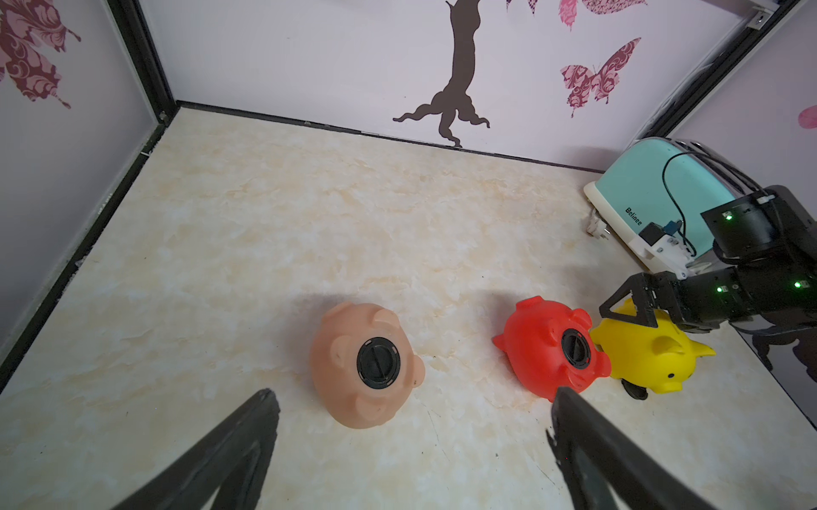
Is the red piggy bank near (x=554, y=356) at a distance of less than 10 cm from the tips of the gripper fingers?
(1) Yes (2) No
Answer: 2
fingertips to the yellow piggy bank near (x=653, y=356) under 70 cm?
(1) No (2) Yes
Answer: 2
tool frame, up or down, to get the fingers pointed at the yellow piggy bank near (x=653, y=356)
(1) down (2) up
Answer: 1
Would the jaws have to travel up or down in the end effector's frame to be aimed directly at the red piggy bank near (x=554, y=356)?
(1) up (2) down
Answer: 2
